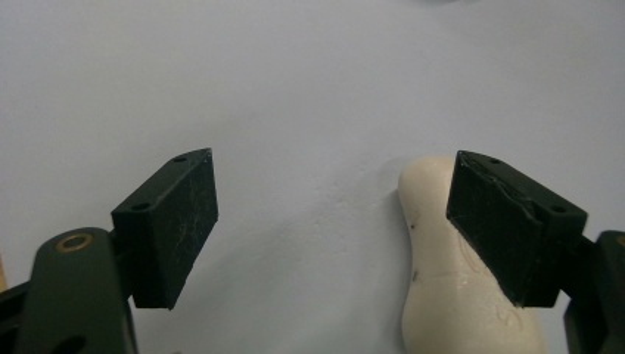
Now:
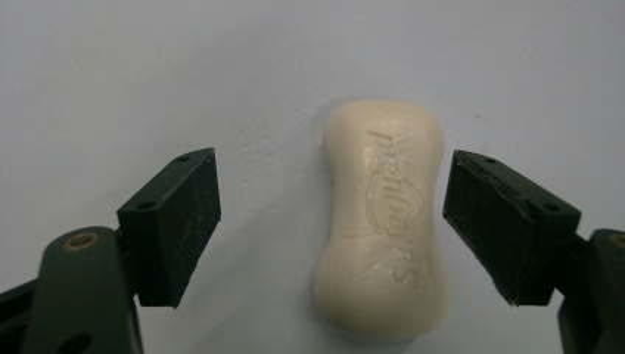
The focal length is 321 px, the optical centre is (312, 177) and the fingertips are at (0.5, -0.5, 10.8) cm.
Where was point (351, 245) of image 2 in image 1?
[450, 282]
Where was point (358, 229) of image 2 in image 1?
[455, 266]
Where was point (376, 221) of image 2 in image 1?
[472, 260]
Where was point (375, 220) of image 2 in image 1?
[470, 259]
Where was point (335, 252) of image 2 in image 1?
[430, 291]
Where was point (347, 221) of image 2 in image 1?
[440, 260]
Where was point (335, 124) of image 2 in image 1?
[414, 171]
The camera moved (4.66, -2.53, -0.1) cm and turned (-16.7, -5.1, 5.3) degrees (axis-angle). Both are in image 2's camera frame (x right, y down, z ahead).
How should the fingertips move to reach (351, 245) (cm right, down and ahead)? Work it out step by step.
In image 1: (450, 282)
Lens distortion: small
Without the rotation = (450, 282) rotated by (16.7, 5.1, -5.3) degrees = (483, 173)
Disparity in x = 483 − 351 = 132 px
Pixels from centre = 483 − 312 = 171 px
Depth = (focal length × move right − pixels from centre × move ahead) / disparity = (321 × 4.66 − 171 × (-0.1)) / 132 = (1495.86 − (-17.1)) / 132 = 1512.96 / 132 = 11.5 cm
Right of the camera = (x − centre x) × depth / focal length = (351 − 312) × 11.5 / 321 = 1.4 cm
Down from the camera = (y − centre y) × depth / focal length = (245 − 177) × 11.5 / 321 = 2.4 cm
Offset = (right, down, depth) − fingertips = (1.4, 2.4, 11.5) − (0.5, -0.5, 10.8) = (0.9, 2.9, 0.7) cm
Between the fingers? no
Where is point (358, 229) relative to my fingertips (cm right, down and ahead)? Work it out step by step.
In image 1: (455, 266)
Lens distortion: small
Without the rotation = (455, 266) rotated by (16.7, 5.1, -5.3) degrees = (489, 157)
Disparity in x = 489 − 358 = 131 px
Pixels from centre = 489 − 312 = 177 px
Depth = (focal length × move right − pixels from centre × move ahead) / disparity = (321 × 4.66 − 177 × (-0.1)) / 131 = (1495.86 − (-17.7)) / 131 = 1513.56 / 131 = 11.6 cm
Right of the camera = (x − centre x) × depth / focal length = (358 − 312) × 11.6 / 321 = 1.7 cm
Down from the camera = (y − centre y) × depth / focal length = (229 − 177) × 11.6 / 321 = 1.9 cm
Offset = (right, down, depth) − fingertips = (1.7, 1.9, 11.6) − (0.5, -0.5, 10.8) = (1.2, 2.4, 0.8) cm
Between the fingers? no
